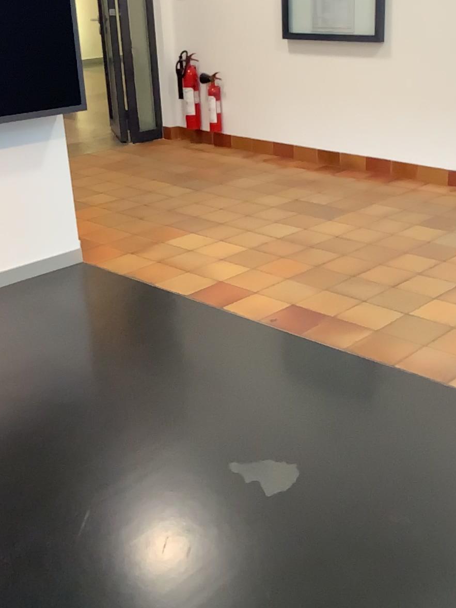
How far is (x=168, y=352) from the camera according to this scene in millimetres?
3523

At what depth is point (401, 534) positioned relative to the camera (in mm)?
2331

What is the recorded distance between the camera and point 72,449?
2.84 meters

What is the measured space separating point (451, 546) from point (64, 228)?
2.99m

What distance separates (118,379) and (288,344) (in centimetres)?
75

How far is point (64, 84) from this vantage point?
161 inches

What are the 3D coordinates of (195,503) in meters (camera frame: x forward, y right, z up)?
(2.52, -0.10, -0.60)

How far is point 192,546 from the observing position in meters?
2.33

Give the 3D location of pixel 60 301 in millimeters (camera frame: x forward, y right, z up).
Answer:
(4096, -821, 11)

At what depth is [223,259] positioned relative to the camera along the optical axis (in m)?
4.57

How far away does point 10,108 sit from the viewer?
3862mm

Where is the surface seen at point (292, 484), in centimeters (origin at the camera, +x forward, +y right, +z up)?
(259, 20, -57)

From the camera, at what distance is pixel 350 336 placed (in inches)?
142

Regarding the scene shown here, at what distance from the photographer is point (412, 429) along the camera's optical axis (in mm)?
2858
